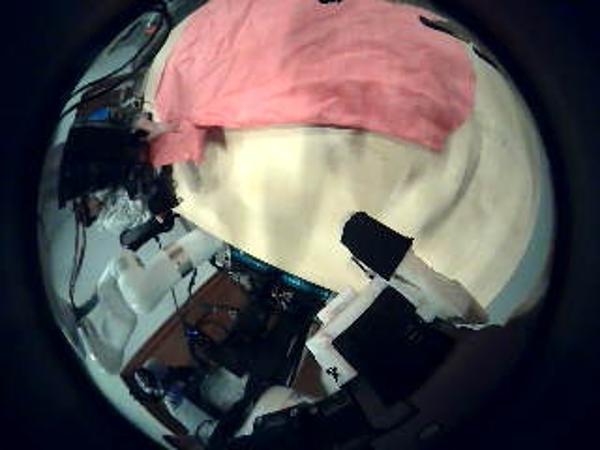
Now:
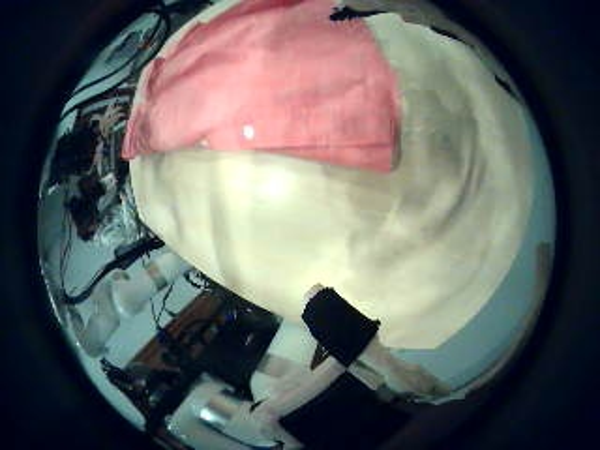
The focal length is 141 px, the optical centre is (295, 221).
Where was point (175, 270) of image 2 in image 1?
[201, 252]
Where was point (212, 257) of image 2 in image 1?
[273, 229]
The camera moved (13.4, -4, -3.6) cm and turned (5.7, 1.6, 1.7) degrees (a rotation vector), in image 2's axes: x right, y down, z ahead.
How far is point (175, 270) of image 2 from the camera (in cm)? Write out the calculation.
Same point in image 1: (201, 252)
Lens distortion: too large to triangulate
Estimated depth ≈ 35.9 cm
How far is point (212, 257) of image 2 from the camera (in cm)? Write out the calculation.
Same point in image 1: (273, 229)
Lens distortion: too large to triangulate
Estimated depth ≈ 27.4 cm
